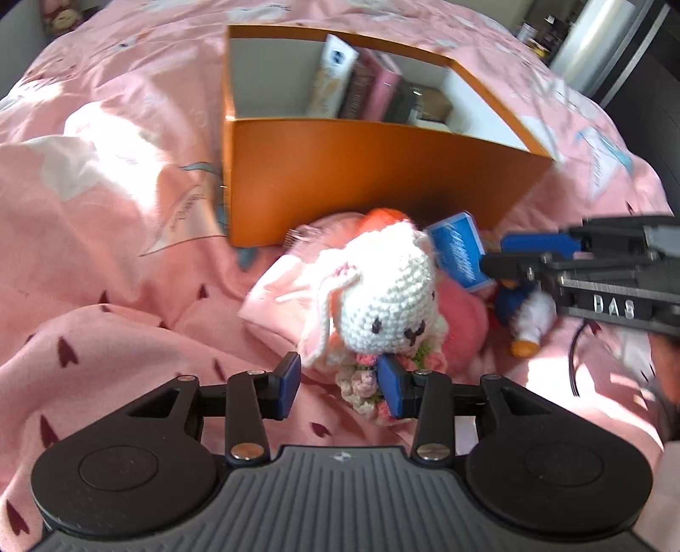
If I'm looking through this camera, how far away is pixel (341,312)?
(A) 0.143 m (B) 0.070 m
A
Taking depth into account, what's the distance between pixel (369,35) and the bunny located at (384,297)?
(A) 0.809 m (B) 0.529 m
B
How far from the camera would you say the bunny located at (384,297) is?
(A) 0.135 m (B) 0.096 m (C) 0.189 m (D) 0.068 m
A
Pixel (136,128) vs pixel (474,209): is the first one farther from the camera?
(A) Yes (B) No
B
